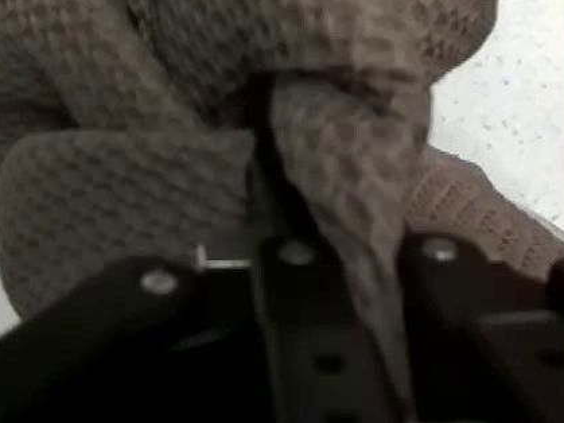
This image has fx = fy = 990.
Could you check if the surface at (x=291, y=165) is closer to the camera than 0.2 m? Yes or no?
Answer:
yes
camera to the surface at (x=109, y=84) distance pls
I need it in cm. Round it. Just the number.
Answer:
15
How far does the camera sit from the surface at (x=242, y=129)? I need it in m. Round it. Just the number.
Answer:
0.15
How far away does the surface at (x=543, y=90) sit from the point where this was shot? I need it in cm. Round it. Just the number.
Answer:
44
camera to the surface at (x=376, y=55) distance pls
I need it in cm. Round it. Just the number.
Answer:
14
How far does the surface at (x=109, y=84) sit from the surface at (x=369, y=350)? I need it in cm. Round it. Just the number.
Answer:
7
